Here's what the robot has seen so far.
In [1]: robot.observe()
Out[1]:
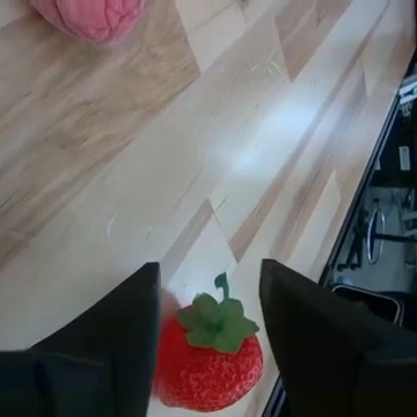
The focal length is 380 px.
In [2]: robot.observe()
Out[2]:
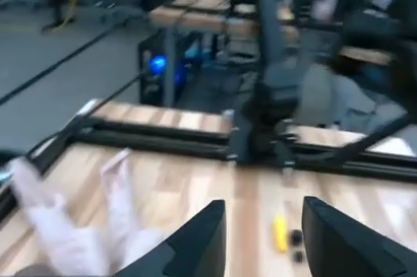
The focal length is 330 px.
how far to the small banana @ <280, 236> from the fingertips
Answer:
38.9 centimetres
